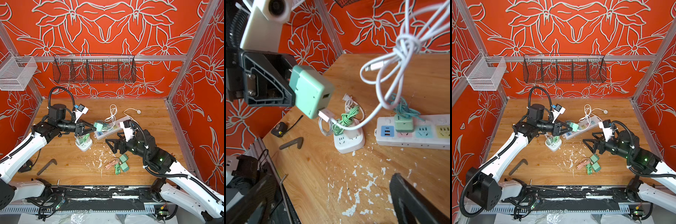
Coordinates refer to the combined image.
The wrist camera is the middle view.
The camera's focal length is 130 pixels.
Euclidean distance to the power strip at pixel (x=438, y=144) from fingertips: 31.2cm
